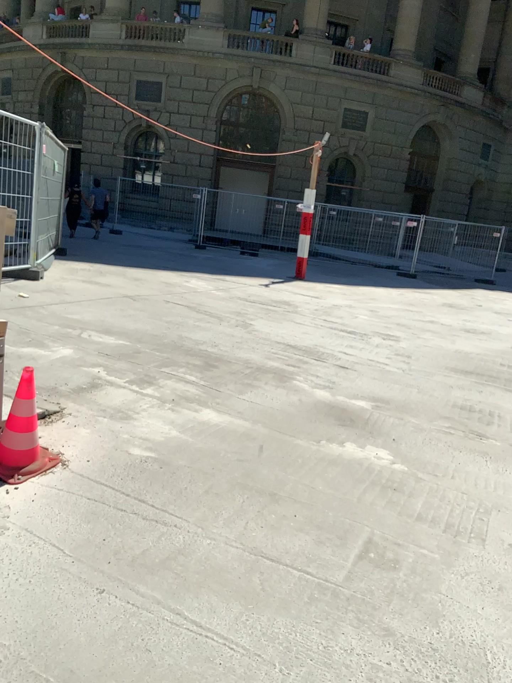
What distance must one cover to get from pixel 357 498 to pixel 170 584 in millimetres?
1064

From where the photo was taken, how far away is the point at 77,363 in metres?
4.16

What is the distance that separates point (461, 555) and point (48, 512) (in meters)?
1.69

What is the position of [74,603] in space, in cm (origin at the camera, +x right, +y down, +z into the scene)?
(-59, 85, 185)

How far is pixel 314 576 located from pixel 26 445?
1402 mm

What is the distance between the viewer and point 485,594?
2105mm

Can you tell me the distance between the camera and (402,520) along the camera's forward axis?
2.56 m

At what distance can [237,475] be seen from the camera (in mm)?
2795

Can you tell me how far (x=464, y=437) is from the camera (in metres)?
3.77

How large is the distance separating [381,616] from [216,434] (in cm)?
152

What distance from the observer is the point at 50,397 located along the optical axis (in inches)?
136

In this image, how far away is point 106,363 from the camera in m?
4.28

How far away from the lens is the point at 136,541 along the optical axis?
219 cm

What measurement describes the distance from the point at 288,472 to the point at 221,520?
591 mm

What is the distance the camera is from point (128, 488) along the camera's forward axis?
256 cm

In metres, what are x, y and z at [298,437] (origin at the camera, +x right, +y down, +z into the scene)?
(0.24, 0.58, 3.36)

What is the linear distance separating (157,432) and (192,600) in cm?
136

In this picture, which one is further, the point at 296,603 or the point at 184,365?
the point at 184,365

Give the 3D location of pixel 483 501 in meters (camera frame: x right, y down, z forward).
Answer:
(1.12, 0.81, 2.84)
